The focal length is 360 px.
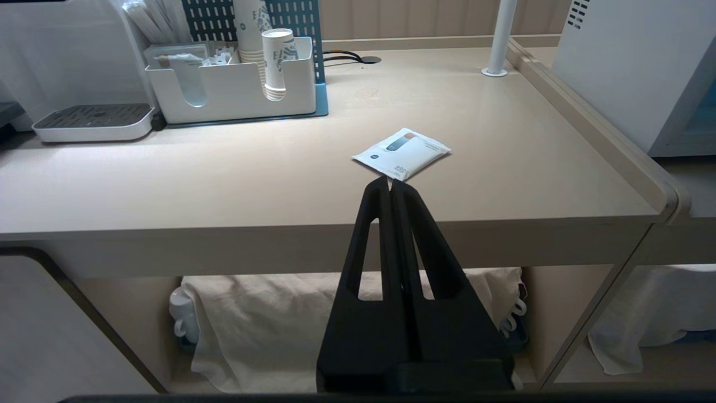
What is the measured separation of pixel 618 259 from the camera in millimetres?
519

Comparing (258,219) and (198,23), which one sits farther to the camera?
(198,23)

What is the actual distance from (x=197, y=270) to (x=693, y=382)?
103.5 centimetres

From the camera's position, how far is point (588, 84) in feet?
2.115

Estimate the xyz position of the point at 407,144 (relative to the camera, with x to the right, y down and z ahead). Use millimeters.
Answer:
(77, -100, 584)

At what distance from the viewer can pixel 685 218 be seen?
0.451 m

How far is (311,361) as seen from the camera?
0.815m

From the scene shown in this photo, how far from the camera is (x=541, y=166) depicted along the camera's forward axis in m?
0.536

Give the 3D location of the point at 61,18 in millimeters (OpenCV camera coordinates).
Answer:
(-482, -305, 587)

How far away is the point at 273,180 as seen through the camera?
529 mm

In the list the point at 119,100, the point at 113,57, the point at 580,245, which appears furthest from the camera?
the point at 119,100

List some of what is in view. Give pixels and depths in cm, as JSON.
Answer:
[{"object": "small white sachet", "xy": [402, 153], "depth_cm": 56.5}, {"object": "beige table", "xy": [279, 185], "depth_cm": 51.9}]

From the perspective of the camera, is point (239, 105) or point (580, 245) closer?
point (580, 245)

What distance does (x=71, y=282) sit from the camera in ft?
1.750

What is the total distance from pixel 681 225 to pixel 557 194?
15.7 centimetres

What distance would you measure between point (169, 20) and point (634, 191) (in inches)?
30.04

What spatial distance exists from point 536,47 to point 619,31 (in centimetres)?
41.7

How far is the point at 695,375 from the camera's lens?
79.7 centimetres
